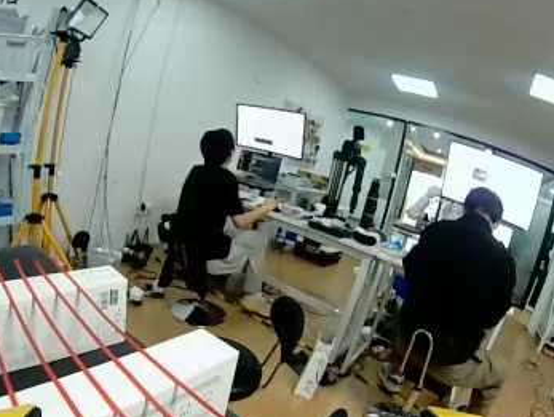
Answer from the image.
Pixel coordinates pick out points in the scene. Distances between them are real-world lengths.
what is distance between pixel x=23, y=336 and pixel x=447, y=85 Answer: 467 centimetres
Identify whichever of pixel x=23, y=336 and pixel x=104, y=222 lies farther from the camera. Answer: pixel x=104, y=222
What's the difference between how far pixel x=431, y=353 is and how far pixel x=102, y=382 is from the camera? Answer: 92 centimetres
